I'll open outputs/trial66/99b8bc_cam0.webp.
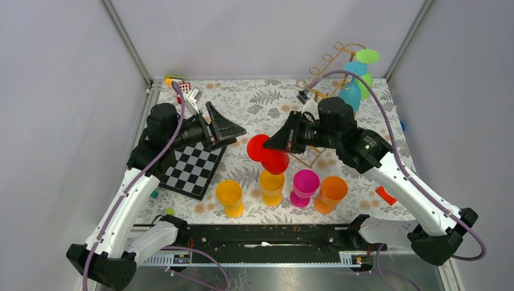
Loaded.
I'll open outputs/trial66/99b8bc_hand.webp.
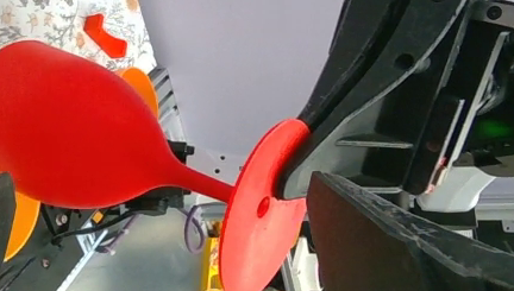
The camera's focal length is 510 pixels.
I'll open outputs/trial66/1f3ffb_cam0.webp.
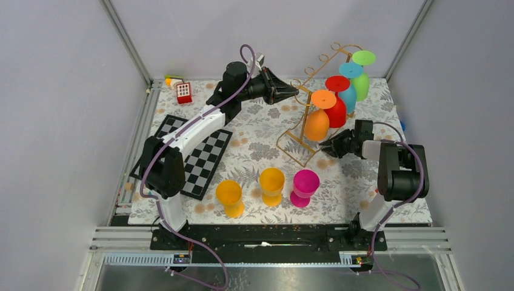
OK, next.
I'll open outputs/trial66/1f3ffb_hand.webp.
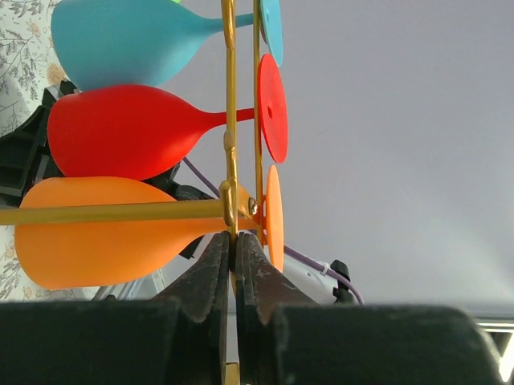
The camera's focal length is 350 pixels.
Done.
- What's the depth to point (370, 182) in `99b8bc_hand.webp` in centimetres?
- 26.0 cm.
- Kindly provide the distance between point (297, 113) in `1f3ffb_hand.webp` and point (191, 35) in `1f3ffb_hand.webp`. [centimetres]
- 42.0 cm.
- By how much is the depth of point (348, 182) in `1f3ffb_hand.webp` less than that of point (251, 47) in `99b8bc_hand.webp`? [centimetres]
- 15.1 cm.
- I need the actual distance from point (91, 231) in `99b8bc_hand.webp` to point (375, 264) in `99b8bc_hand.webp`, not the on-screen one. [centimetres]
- 59.1 cm.
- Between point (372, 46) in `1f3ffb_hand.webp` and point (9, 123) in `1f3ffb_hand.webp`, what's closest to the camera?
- Point (9, 123) in `1f3ffb_hand.webp`.
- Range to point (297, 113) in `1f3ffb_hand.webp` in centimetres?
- 65.2 cm.
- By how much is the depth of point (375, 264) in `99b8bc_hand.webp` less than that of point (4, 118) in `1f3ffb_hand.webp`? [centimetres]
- 30.5 cm.
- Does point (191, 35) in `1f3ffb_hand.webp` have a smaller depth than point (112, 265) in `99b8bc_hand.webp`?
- Yes.
